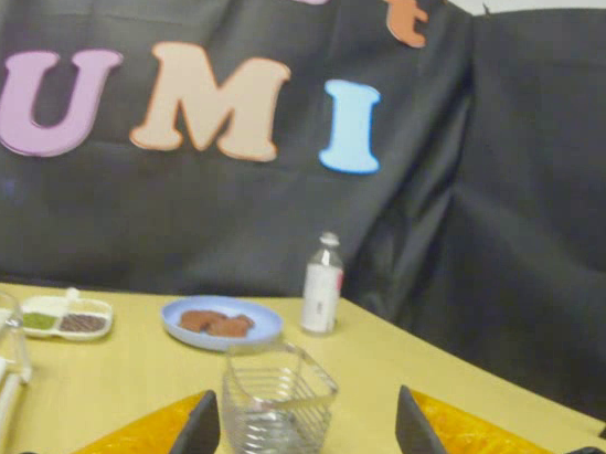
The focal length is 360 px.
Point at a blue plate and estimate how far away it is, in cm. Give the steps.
Location: (230, 306)
Opposite edges: (162, 320), (282, 327)
Size in the image = sqrt((282 - 162)^2 + (327 - 320)^2) = 120 px
Real size: about 21.1 cm
Distance = focal length * real size / size in the image = 360 * 21.1 / 120 = 63.3 cm
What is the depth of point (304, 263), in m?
0.990
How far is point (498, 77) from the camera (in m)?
1.048
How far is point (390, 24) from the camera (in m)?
0.975
